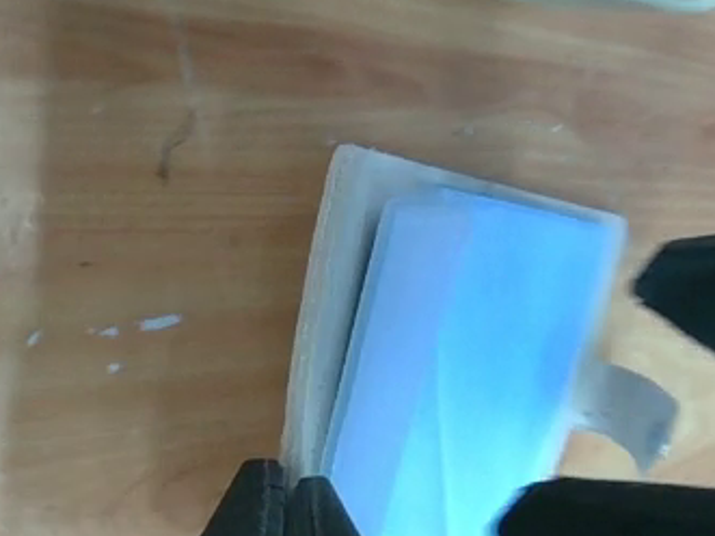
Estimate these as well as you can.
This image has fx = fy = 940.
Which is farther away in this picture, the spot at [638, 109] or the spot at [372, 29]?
The spot at [638, 109].
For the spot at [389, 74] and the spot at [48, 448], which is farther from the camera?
The spot at [389, 74].
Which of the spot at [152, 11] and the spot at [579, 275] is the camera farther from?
The spot at [579, 275].
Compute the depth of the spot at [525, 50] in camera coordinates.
9.3 inches.
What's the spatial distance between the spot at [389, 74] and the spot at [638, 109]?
3.3 inches.
